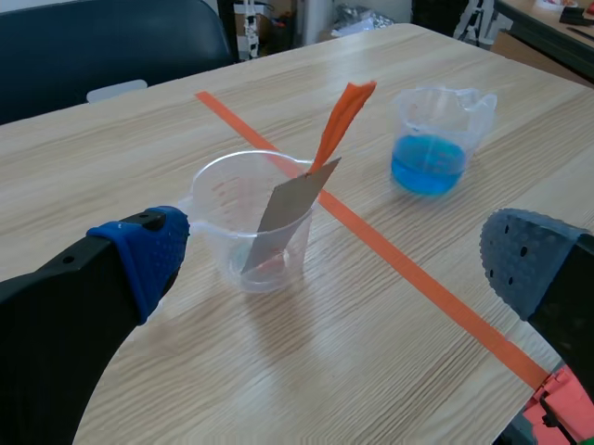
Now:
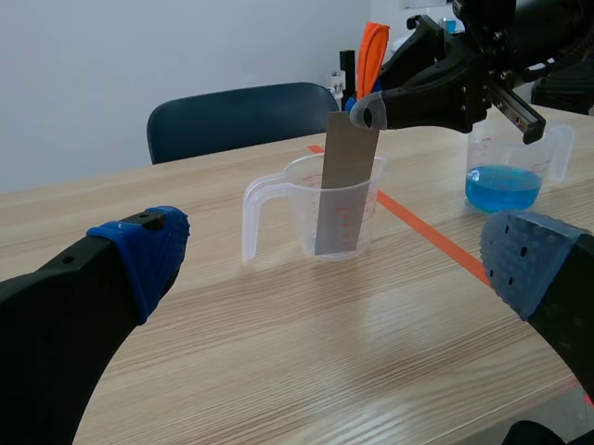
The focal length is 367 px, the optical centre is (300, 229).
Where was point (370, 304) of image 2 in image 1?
[318, 350]
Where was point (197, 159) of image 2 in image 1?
[43, 121]
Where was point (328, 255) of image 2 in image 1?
[257, 280]
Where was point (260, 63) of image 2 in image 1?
out of view
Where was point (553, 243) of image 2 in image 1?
on the gripper
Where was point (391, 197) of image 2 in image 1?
hidden
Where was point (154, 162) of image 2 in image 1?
out of view
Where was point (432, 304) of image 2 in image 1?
[382, 338]
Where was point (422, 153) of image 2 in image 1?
[333, 104]
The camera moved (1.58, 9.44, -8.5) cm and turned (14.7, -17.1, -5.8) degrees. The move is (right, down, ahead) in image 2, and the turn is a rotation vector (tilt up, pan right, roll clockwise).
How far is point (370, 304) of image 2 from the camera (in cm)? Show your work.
In image 1: (318, 350)
Lens distortion: small
Without the rotation = (318, 350) rotated by (-14.7, 17.1, 5.8) degrees = (423, 487)
Disparity in y = 487 - 304 = 183 px
Pixels from centre = 487 - 229 = 258 px
Depth = (focal length · move down - pixels from centre · move ahead) / disparity = (367 · 9.44 - 258 · (-8.5)) / 183 = (3464.48 - (-2193)) / 183 = 5657.48 / 183 = 30.9 cm
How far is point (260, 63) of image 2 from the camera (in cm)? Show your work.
In image 1: out of view, so can't triangulate
Estimated depth ≈ 153.2 cm
